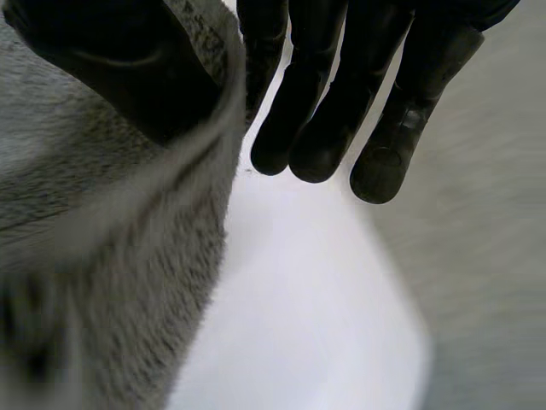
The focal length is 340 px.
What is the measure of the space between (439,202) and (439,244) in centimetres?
7.6

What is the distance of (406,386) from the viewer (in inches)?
20.61

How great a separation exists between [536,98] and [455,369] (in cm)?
47.7

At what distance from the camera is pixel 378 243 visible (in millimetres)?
636

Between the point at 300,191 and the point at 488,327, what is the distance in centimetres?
39.7

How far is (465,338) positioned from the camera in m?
0.590

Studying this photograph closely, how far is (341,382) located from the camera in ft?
1.350

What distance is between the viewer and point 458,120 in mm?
515

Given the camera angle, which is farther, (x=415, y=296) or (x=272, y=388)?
(x=415, y=296)

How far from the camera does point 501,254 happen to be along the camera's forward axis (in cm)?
52.8

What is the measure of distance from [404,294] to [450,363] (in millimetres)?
149

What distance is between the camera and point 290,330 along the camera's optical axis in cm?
38.2

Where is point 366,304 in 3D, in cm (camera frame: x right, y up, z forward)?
(15.3, -16.2, 53.1)

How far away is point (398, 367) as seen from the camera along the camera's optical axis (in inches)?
20.79

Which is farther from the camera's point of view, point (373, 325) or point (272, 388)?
point (373, 325)

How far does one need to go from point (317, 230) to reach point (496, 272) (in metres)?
0.302

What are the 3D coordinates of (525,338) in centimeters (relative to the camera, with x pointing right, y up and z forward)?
(41.3, -22.0, 53.8)

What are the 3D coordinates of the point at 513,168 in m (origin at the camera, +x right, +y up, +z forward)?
(0.360, 0.050, 0.493)

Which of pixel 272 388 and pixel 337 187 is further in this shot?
pixel 337 187

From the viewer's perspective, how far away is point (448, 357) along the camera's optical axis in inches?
24.21

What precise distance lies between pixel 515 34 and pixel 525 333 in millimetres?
454
